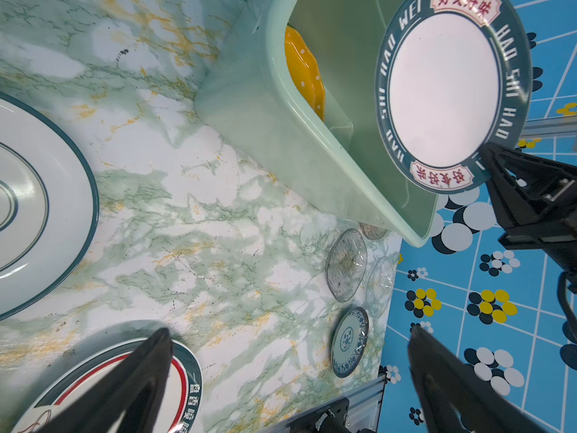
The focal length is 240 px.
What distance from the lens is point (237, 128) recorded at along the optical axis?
0.281m

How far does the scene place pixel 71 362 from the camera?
252mm

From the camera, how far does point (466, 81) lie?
0.787 feet

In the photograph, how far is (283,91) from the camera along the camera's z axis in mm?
170

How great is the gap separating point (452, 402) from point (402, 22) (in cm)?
24.7

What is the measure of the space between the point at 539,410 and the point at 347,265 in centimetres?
50.1

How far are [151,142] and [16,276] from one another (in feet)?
0.543

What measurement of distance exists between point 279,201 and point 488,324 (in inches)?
25.24

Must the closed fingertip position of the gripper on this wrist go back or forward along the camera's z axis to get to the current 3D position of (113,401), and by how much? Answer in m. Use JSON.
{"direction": "back", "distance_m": 0.030}

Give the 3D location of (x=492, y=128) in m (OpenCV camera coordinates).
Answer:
(0.216, -0.088, 0.255)

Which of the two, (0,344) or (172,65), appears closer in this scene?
(0,344)

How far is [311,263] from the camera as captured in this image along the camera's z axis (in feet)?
1.628

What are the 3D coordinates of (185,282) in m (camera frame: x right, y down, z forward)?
(-0.135, 0.081, 0.322)

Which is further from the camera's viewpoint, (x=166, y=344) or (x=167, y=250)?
(x=167, y=250)

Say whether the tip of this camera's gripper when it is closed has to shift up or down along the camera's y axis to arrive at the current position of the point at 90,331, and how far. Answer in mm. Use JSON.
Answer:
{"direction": "down", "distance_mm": 67}

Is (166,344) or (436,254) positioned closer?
(166,344)

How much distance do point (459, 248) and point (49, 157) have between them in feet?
2.923

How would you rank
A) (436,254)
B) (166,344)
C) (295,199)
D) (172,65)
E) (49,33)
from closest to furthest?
(166,344) → (49,33) → (172,65) → (295,199) → (436,254)

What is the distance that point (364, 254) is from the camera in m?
0.641

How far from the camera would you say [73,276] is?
0.244m

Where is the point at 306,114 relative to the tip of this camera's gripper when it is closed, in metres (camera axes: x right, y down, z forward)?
(0.015, -0.119, 0.086)

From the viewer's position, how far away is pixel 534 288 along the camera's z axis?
0.600m

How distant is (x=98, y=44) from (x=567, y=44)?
0.752 m

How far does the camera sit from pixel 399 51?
0.683 ft

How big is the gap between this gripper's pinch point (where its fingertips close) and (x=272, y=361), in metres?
0.405

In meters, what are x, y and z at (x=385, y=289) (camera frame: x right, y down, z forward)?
(0.296, 0.205, 0.753)

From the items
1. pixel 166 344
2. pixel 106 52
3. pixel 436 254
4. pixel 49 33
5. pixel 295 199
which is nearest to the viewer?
pixel 166 344
